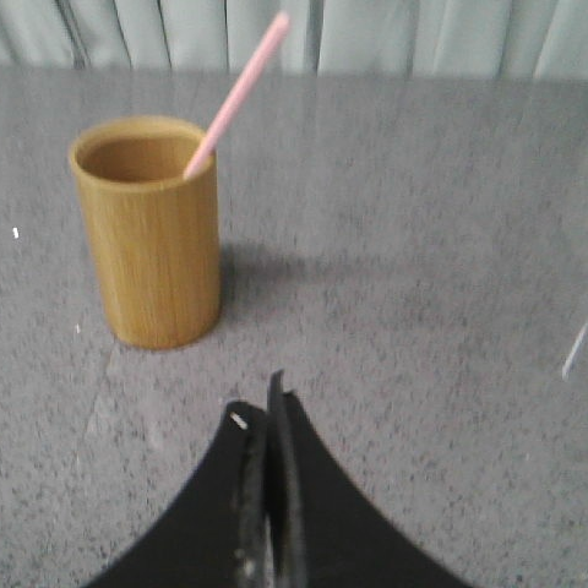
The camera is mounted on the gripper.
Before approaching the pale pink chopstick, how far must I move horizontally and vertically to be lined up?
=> 0.006 metres right; 0.078 metres up
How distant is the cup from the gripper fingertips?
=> About 0.229 metres
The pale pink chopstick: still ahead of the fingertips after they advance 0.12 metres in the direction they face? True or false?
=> True
